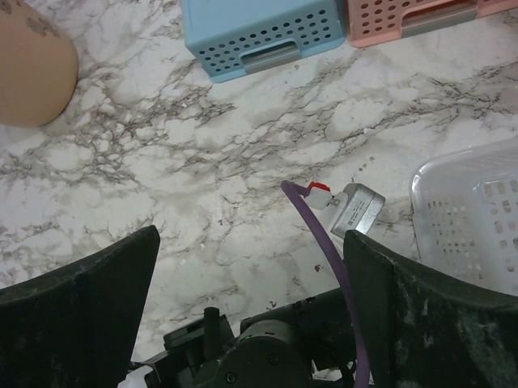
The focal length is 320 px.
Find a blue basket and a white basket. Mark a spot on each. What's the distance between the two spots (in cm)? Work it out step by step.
Blue basket: pixel (238, 38), depth ~ 40.2 cm
White basket: pixel (464, 191), depth ~ 36.0 cm
Gap in the image plane ~ 32.8 cm
Depth gap = 40.2 - 36.0 = 4.2 cm
Straight-line distance = sqrt(gap in the image plane**2 + depth gap**2) = sqrt(32.8**2 + 4.2**2) = 33.1 cm
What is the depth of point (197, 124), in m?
0.492
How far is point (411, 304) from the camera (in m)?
0.080
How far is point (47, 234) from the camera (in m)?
0.585
